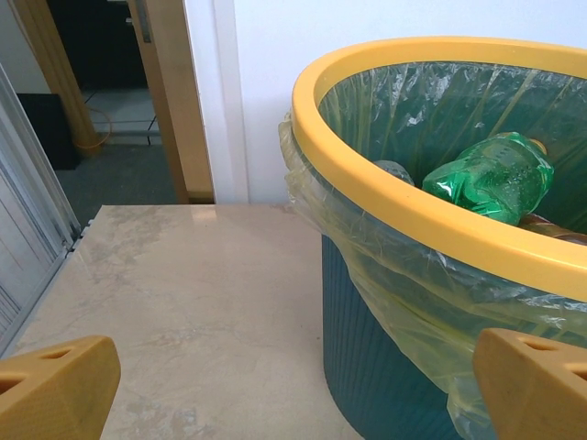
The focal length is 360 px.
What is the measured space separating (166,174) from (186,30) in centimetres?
173.4

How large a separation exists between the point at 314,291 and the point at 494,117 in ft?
0.95

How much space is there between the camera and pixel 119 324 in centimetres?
43.6

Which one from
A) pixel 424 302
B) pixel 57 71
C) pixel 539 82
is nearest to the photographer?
pixel 424 302

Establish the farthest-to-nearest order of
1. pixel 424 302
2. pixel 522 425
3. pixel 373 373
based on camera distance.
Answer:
pixel 373 373 → pixel 424 302 → pixel 522 425

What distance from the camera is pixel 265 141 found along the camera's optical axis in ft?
1.90

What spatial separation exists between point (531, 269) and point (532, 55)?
10.34 inches

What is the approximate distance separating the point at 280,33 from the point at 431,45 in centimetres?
24.4

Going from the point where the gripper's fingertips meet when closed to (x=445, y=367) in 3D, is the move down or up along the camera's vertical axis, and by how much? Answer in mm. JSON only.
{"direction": "down", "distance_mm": 38}

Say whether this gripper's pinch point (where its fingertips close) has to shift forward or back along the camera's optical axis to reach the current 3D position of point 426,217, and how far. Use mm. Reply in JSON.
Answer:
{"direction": "forward", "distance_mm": 32}

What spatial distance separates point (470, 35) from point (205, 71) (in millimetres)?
363

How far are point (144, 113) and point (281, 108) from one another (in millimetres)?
2283

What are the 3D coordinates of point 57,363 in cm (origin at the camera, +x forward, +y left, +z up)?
(7.6, 5.0, -3.1)

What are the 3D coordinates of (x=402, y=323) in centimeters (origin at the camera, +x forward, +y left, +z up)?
(17.2, -5.4, -5.1)

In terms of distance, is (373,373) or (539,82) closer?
(373,373)

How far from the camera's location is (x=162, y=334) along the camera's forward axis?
42.6 cm

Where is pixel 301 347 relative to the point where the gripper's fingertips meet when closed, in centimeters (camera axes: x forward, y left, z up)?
(32.1, -1.3, -11.7)

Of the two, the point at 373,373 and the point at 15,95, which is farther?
the point at 15,95

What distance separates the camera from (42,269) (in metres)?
0.54

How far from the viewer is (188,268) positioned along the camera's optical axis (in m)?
0.51

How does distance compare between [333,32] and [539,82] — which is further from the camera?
[333,32]

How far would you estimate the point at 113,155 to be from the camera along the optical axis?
226.0 cm

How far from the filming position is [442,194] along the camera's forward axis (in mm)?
220

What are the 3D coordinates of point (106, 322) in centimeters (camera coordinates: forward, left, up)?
(43.8, 22.6, -12.9)

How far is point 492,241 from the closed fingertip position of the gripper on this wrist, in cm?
7.3

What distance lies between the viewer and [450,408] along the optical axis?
0.19 metres

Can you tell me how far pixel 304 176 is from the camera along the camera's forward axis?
176 mm
